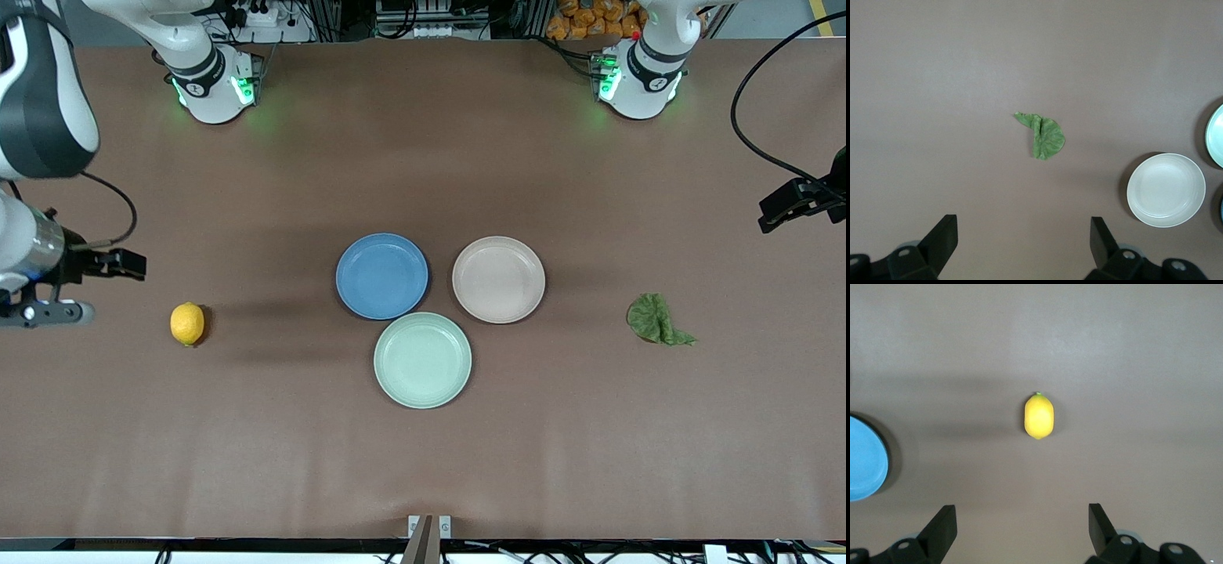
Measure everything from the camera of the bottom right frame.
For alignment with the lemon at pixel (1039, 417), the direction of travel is right.
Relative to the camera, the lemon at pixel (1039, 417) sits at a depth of 0.42 m.
